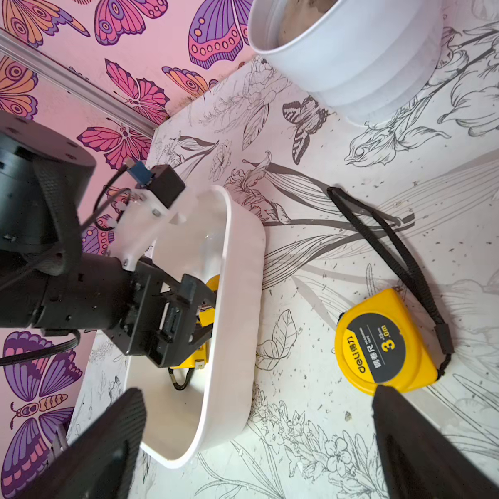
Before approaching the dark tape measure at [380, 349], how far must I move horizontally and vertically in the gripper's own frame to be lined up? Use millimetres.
right: 76 mm, down: 47 mm
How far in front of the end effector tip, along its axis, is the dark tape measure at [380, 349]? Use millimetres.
70 mm
